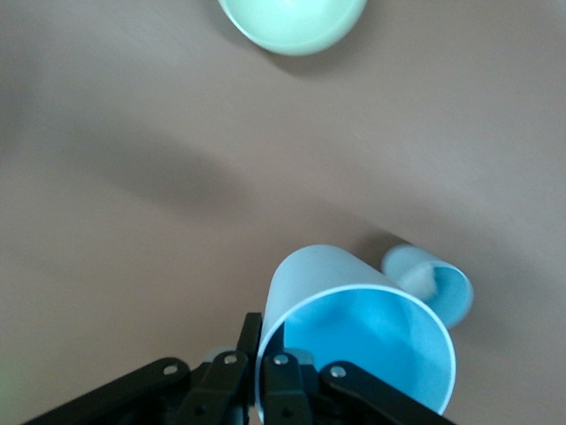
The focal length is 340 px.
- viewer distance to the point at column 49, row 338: 17.6 inches
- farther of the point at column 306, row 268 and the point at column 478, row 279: the point at column 478, row 279
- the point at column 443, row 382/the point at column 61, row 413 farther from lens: the point at column 443, row 382
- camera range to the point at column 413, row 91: 14.5 inches
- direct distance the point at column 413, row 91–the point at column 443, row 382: 12.6 inches
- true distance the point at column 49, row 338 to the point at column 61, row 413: 17.7 inches
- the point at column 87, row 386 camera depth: 18.3 inches
